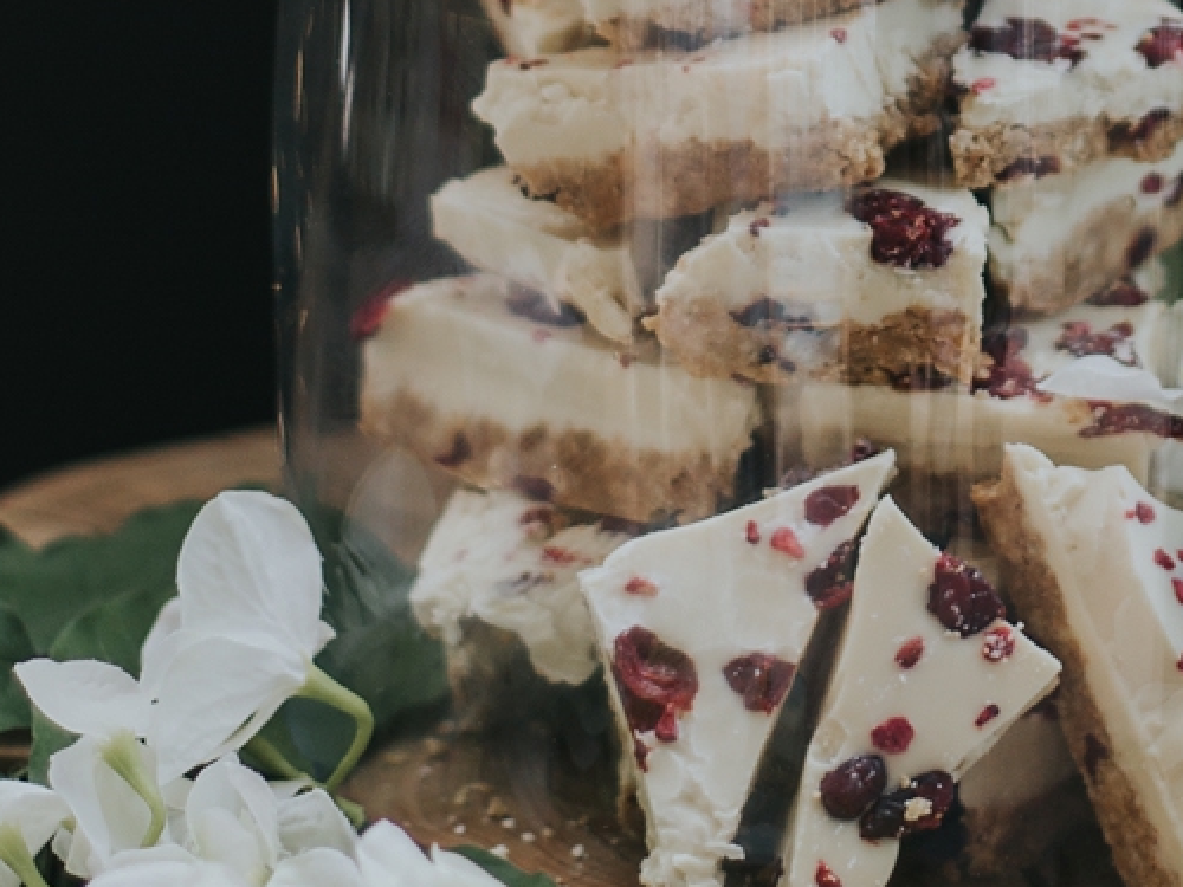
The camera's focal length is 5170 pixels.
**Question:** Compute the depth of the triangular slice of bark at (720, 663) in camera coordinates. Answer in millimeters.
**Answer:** Close to 775 millimeters.

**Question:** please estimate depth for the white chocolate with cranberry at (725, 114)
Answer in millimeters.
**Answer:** It's roughly 785 millimeters from the lens.

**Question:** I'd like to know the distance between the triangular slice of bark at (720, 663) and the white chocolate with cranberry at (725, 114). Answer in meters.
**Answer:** I'd say 0.082 meters.

